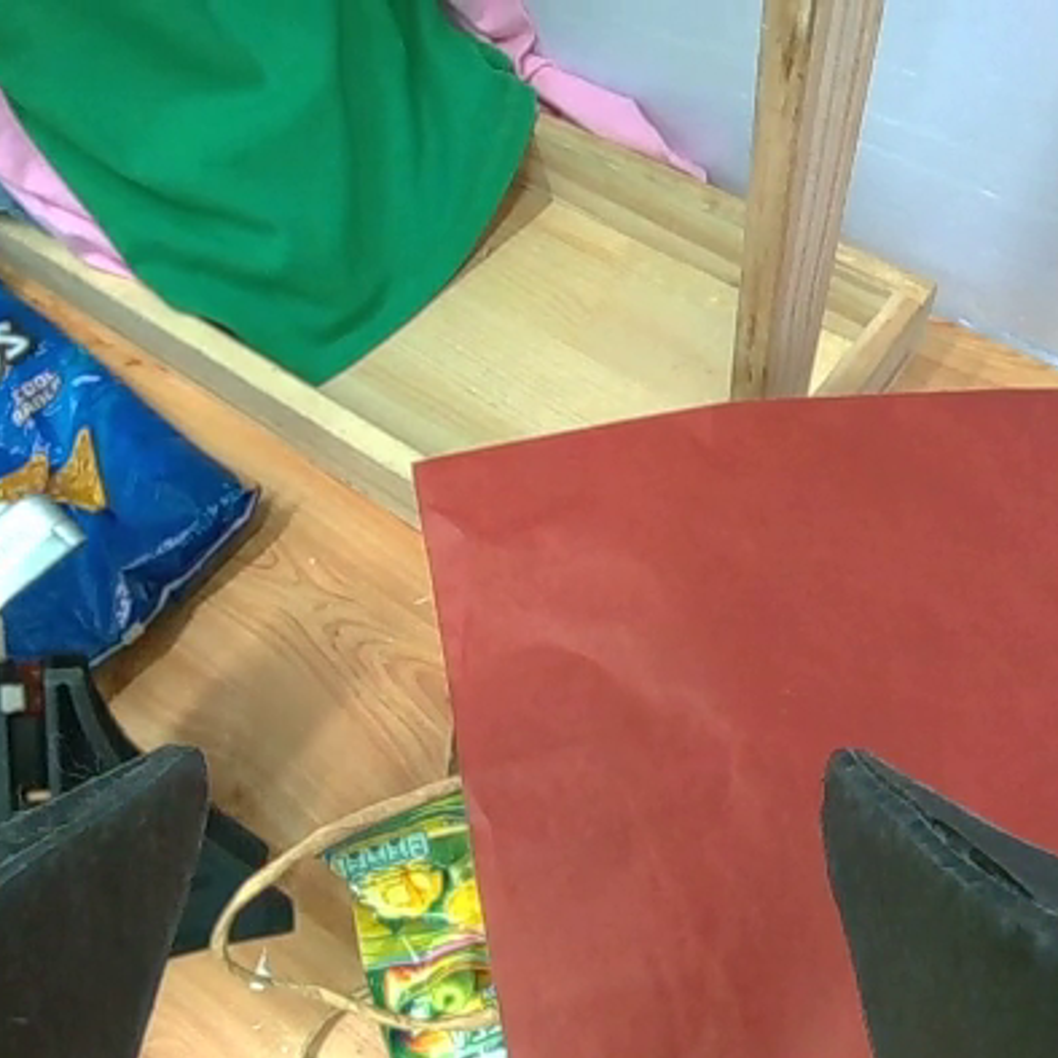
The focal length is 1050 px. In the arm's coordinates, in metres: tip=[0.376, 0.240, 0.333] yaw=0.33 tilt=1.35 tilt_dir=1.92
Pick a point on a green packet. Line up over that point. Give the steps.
Green packet: pixel (409, 874)
Spot straight below the gripper: (577, 979)
Offset right in the picture ~ -0.071 m
Offset up in the picture ~ 0.057 m
Picture right, in the arm's axes = (cos(yaw), sin(yaw)) = (cos(0.33), sin(0.33)) = (0.946, 0.324)
Picture up, in the arm's axes = (-sin(yaw), cos(yaw)) = (-0.324, 0.946)
Move = offset right * picture right + offset up * picture up = -0.071 * (0.946, 0.324) + 0.057 * (-0.324, 0.946) = (-0.086, 0.031) m
Target = tip + move = (0.376, 0.240) + (-0.086, 0.031) = (0.290, 0.271) m
Distance to move = sqrt((-0.086)**2 + 0.031**2) = 0.091 m
Lined up before moving (within 0.02 m)? 0.091 >= 0.02, so no
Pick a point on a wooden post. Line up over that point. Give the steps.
Wooden post: pixel (820, 41)
Spot straight below the gripper: (577, 979)
Offset right in the picture ~ 0.078 m
Offset up in the picture ~ 0.231 m
Picture right, in the arm's axes = (cos(yaw), sin(yaw)) = (cos(0.33), sin(0.33)) = (0.946, 0.324)
Picture up, in the arm's axes = (-sin(yaw), cos(yaw)) = (-0.324, 0.946)
Move = offset right * picture right + offset up * picture up = 0.078 * (0.946, 0.324) + 0.231 * (-0.324, 0.946) = (-0.001, 0.244) m
Target = tip + move = (0.376, 0.240) + (-0.001, 0.244) = (0.375, 0.484) m
Distance to move = sqrt((-0.001)**2 + 0.244**2) = 0.244 m
Lined up before moving (within 0.02 m)? 0.244 >= 0.02, so no
